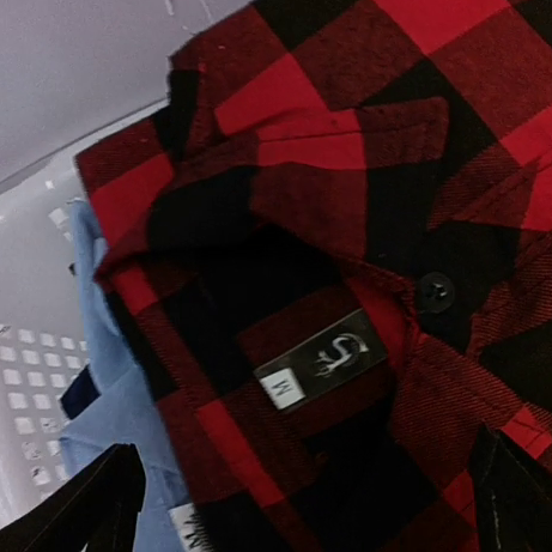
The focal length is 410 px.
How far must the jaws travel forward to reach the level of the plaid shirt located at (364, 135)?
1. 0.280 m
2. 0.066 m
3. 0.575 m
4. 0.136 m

2

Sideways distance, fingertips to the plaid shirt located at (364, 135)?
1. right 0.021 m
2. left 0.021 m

1

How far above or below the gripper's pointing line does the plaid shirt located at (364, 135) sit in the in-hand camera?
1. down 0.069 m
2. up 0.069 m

2

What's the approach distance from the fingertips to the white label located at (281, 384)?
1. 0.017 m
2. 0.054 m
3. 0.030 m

3

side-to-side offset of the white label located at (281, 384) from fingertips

left 0.005 m

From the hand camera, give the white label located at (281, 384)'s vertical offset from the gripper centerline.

up 0.002 m

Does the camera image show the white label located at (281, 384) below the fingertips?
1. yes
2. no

2

